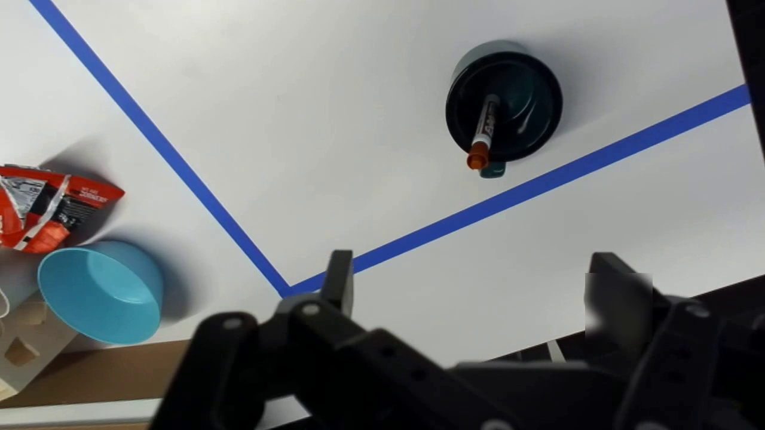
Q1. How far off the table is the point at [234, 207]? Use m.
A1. It's 0.000 meters up.

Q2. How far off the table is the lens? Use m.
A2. The camera is at 0.497 meters.

